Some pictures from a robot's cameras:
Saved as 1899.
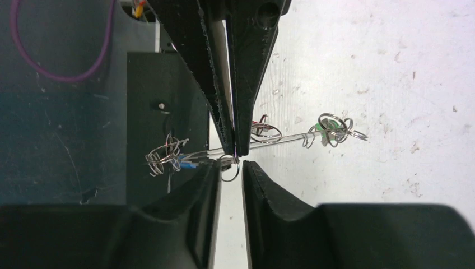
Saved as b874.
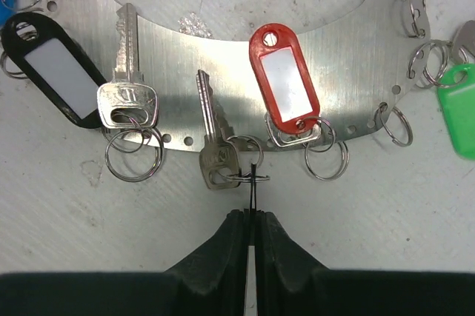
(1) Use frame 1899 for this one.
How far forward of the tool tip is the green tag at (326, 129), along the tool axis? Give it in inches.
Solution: Approx. 7.3 in.
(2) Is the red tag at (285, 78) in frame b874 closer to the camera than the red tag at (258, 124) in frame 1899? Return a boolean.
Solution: True
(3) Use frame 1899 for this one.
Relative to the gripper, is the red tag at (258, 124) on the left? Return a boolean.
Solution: False
